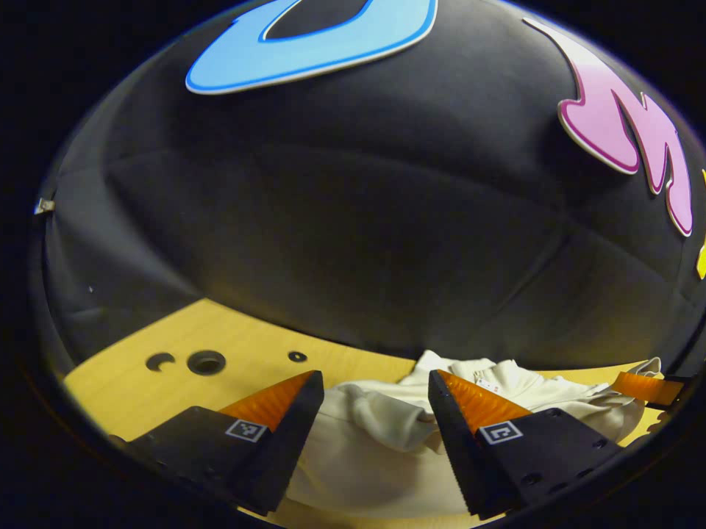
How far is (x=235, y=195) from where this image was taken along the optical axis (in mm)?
220

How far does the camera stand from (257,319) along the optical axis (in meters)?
0.35

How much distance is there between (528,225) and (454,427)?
185mm

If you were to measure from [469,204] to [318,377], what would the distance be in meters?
0.18

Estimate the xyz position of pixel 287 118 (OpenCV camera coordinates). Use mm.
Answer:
(-61, -144, 163)

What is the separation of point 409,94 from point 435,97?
0.065ft

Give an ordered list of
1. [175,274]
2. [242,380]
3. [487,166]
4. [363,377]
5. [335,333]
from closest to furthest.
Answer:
[487,166] → [242,380] → [363,377] → [335,333] → [175,274]

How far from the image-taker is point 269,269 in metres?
0.27

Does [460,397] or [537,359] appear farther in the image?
[537,359]

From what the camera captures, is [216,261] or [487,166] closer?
[487,166]

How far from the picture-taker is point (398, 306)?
0.813ft

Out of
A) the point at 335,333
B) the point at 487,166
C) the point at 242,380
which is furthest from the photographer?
the point at 335,333

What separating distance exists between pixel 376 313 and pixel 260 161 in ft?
0.72

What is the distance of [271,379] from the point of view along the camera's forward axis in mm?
234

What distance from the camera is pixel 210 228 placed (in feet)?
0.84

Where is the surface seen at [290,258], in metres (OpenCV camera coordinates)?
(-0.067, -0.007, 0.249)

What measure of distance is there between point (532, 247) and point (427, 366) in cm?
21.6

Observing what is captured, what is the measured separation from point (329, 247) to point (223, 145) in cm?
17.2

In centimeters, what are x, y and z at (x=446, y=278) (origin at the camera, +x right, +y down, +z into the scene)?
(9.0, 1.5, 21.2)

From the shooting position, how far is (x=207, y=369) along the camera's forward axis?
0.22m

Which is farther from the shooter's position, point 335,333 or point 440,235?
point 335,333

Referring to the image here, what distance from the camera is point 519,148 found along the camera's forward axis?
12.8 centimetres

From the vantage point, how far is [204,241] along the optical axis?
0.901 ft
